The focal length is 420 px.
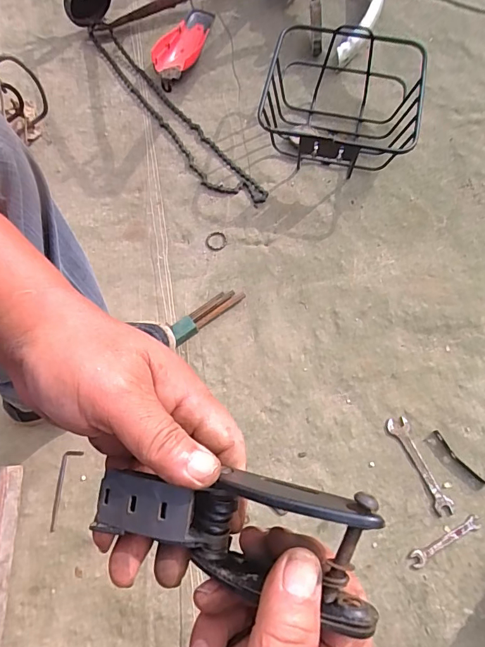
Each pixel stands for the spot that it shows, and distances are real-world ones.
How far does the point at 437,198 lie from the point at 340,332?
12.13 inches

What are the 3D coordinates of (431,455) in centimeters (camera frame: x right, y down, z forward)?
(28.6, 20.0, 63.7)

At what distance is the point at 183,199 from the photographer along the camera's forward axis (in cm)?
76.8

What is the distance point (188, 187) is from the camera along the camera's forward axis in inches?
30.40

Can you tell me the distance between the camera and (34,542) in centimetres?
61.1

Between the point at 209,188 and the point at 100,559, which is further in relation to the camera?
the point at 209,188

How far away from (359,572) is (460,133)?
0.771 meters

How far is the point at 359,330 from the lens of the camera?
2.276 feet

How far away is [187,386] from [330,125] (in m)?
0.722

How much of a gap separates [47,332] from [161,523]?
0.341ft

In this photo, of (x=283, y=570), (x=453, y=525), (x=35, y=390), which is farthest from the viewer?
(x=453, y=525)

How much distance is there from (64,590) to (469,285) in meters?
0.780

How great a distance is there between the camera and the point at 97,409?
0.184 m

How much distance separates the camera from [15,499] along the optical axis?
0.618m

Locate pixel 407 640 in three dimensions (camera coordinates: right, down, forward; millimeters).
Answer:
(223, 429, 568)

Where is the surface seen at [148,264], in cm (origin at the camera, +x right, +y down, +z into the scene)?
(-16.4, -10.2, 73.4)

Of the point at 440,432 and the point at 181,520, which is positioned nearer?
the point at 181,520

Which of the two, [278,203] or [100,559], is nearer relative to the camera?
[100,559]

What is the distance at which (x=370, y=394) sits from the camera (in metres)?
0.669

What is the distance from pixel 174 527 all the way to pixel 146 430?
0.050 m

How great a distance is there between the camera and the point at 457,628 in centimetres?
57.0

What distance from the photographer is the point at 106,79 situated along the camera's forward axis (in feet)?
2.787

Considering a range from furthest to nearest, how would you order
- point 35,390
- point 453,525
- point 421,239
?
1. point 421,239
2. point 453,525
3. point 35,390
